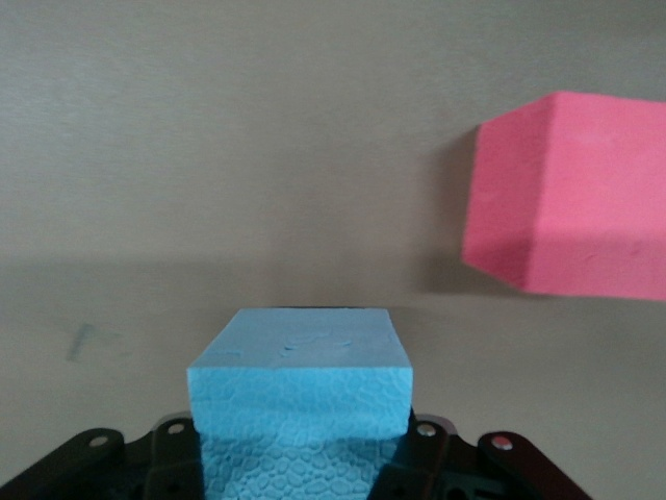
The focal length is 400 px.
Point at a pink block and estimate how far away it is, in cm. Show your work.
Position in the image: (567, 208)
Edges: (563, 294), (573, 92)
Apparent size = sqrt((573 - 563)**2 + (294 - 92)**2) = 202 px
Actual size ~ 6.0 cm
Distance from the camera = focal length * actual size / apparent size = 400 * 6.0 / 202 = 11.9 cm
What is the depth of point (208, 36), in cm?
16.2
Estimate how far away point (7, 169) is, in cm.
16.6
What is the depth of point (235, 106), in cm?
16.6
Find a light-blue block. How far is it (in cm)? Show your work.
Position in the image: (302, 391)
Edges: (190, 403), (410, 403)
Apparent size = 410 - 190 = 220 px
Actual size ~ 5.8 cm
Distance from the camera = focal length * actual size / apparent size = 400 * 5.8 / 220 = 10.5 cm
